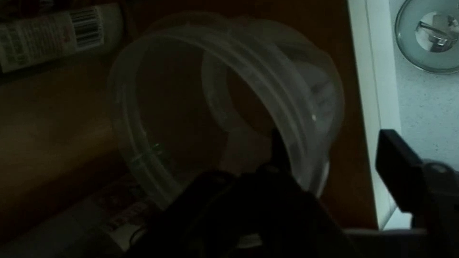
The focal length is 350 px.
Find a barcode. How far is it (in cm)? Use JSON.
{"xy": [85, 17], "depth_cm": 26.7}
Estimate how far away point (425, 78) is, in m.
0.706
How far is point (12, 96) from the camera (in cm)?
30.0
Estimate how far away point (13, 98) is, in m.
0.301
